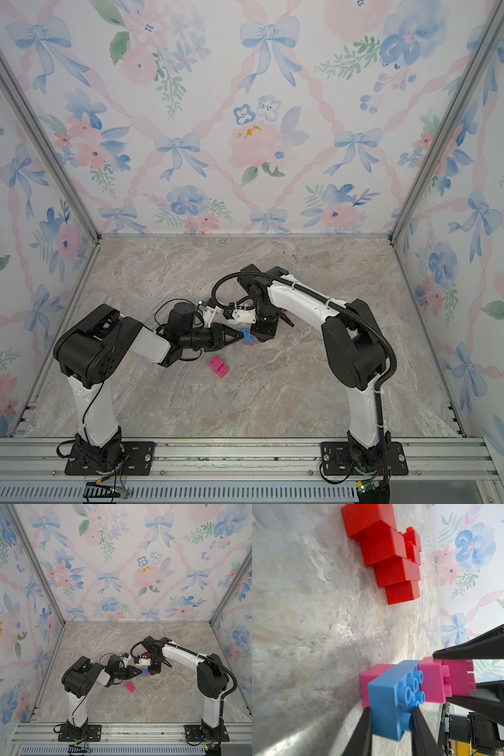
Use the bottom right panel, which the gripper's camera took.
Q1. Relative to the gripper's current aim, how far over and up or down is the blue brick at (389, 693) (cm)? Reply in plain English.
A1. To line the gripper up with the blue brick at (389, 693), it should move 0.1 cm to the left and 2.2 cm up.

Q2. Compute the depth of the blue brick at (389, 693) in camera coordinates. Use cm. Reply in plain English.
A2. Looking through the camera, the blue brick at (389, 693) is about 8.1 cm away.

